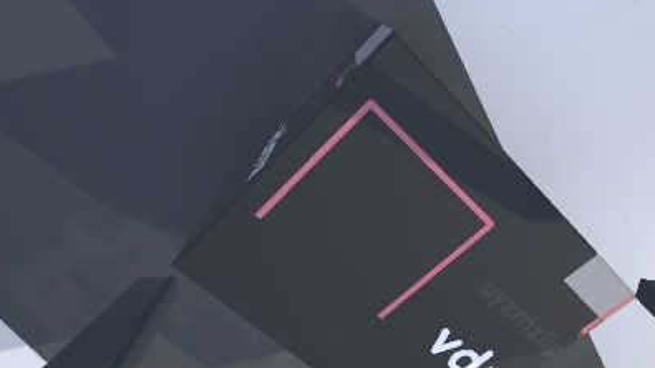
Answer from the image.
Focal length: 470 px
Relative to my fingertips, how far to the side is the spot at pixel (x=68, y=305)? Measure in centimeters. left by 13.3cm
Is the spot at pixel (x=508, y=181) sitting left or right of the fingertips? right
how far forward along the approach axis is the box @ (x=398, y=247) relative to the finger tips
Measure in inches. about 0.5in
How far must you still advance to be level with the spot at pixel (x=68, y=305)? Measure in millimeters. about 77mm
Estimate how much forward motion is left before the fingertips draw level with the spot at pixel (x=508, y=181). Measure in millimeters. about 12mm
